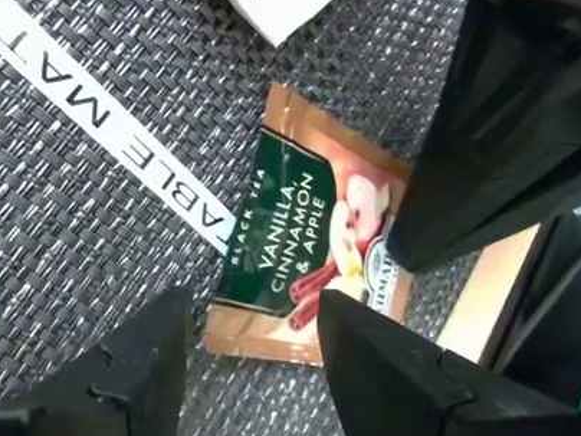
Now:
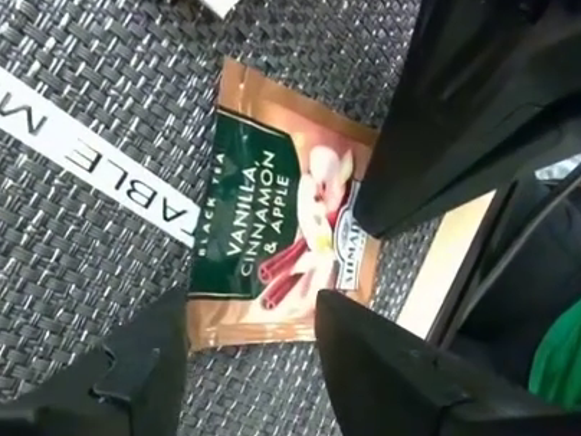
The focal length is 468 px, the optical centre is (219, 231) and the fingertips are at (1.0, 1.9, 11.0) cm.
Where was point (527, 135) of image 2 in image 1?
[563, 174]
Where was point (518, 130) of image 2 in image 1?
[555, 167]
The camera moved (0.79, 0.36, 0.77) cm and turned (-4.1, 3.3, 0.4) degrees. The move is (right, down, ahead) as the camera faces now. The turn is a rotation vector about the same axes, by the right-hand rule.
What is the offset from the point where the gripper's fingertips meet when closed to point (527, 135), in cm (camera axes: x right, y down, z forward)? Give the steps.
In image 1: (563, 174)
Lens distortion: small
With the camera's turn undone = (563, 174) rotated by (4.1, -3.3, -0.4) degrees = (526, 140)
Parallax in y = 140 - 135 = 5 px, too small to triangulate
Estimated depth: about 12.4 cm
Right of the camera: about 8.3 cm
Down from the camera: about -2.6 cm
Offset = (right, down, depth) - fingertips = (8.3, -2.6, 12.4) - (1.0, 1.9, 11.0) = (7.3, -4.5, 1.4) cm
Would closing now pinch that exact spot? no
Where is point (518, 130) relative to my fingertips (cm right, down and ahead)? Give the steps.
In image 1: (555, 167)
Lens distortion: small
With the camera's turn undone = (555, 167) rotated by (4.1, -3.3, -0.4) degrees = (519, 133)
Parallax in y = 133 - 130 = 3 px, too small to triangulate
Estimated depth: about 12.4 cm
Right of the camera = (x - centre x) * depth / focal length = (518 - 219) * 12.4 / 468 = 7.9 cm
Down from the camera = (y - centre y) * depth / focal length = (130 - 231) * 12.4 / 468 = -2.7 cm
Offset = (right, down, depth) - fingertips = (7.9, -2.7, 12.4) - (1.0, 1.9, 11.0) = (6.9, -4.6, 1.4) cm
Would closing now pinch that exact spot? no
